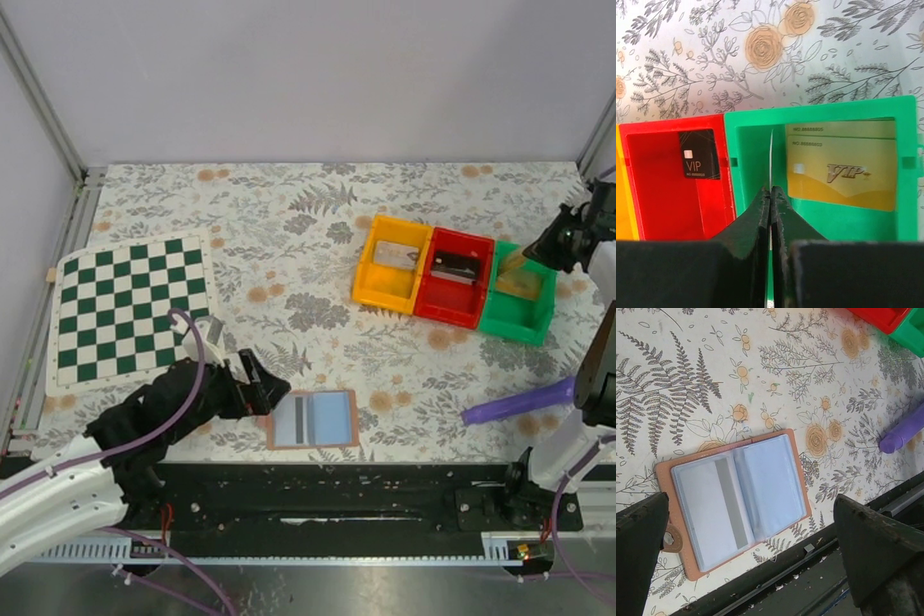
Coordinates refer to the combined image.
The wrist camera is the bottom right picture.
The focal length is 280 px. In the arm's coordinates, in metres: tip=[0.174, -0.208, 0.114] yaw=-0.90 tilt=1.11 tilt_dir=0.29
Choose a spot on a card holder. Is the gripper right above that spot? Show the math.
Card holder: at (735, 493)
Where the gripper would land: (678, 498)
Error right in the picture ~ 0.055 m
Error up in the picture ~ 0.003 m
Picture right, in the arm's axes = (cos(yaw), sin(yaw)) = (cos(-0.90), sin(-0.90)) = (0.622, -0.783)
Picture up, in the arm's axes = (-sin(yaw), cos(yaw)) = (0.783, 0.622)
Move = error right * picture right + error up * picture up = 0.055 * (0.622, -0.783) + 0.003 * (0.783, 0.622) = (0.037, -0.041) m
Goal = tip + move = (0.174, -0.208) + (0.037, -0.041) = (0.211, -0.249) m
Distance to move = sqrt(0.037**2 + (-0.041)**2) = 0.055 m
Lined up (within 0.02 m)? 0.055 >= 0.02, so no
